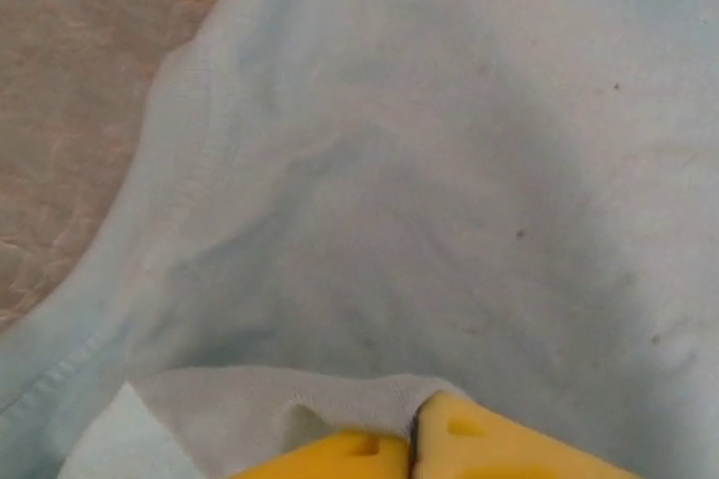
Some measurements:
How far is it from the fingertips to the shirt at (543, 126)? Answer: Around 12.7 cm, I'd say.
